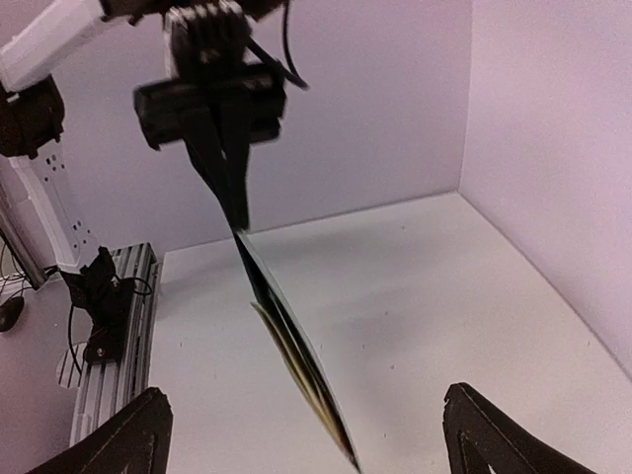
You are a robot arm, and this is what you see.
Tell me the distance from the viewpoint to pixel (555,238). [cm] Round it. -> About 51 centimetres from the camera.
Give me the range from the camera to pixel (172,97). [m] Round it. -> I'd say 0.19 metres.
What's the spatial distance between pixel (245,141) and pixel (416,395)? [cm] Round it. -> It comes to 38 centimetres.
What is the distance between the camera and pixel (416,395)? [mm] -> Its depth is about 401 millimetres.
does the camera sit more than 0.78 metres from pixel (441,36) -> no
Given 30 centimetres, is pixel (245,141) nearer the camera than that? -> yes
